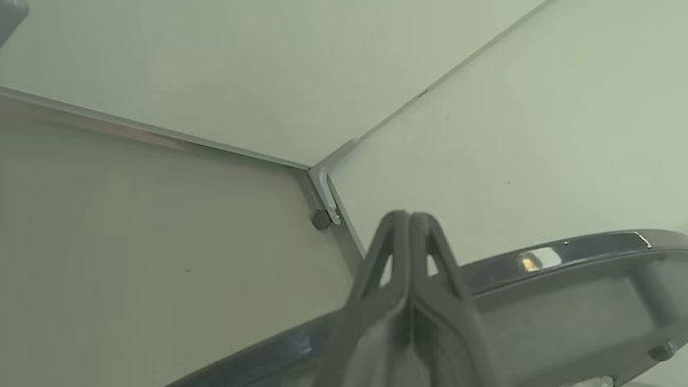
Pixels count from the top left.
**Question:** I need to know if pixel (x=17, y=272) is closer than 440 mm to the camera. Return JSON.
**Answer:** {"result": false}

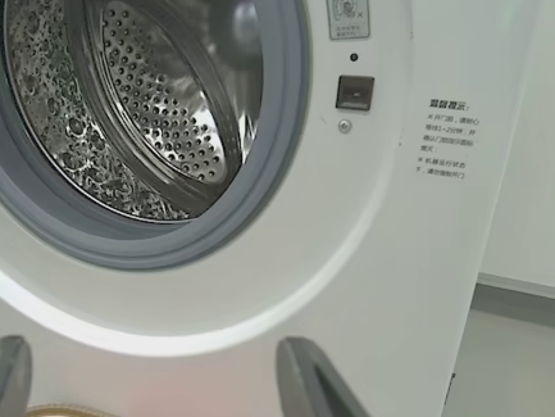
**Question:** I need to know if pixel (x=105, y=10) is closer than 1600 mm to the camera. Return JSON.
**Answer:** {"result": true}

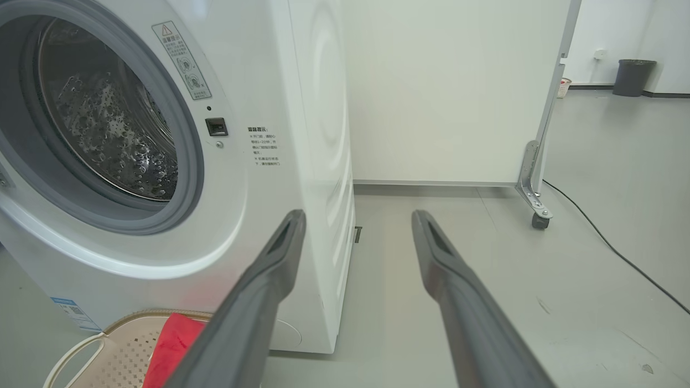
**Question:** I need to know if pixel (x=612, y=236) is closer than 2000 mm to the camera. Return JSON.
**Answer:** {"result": true}

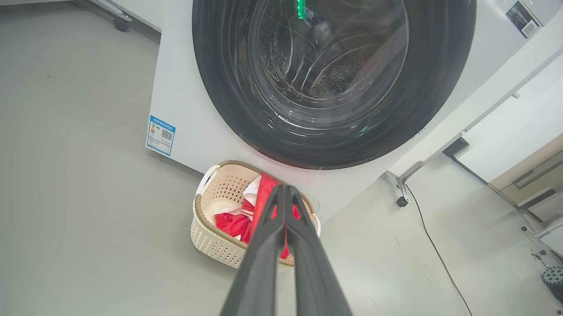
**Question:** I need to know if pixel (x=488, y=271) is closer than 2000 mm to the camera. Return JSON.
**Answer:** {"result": true}

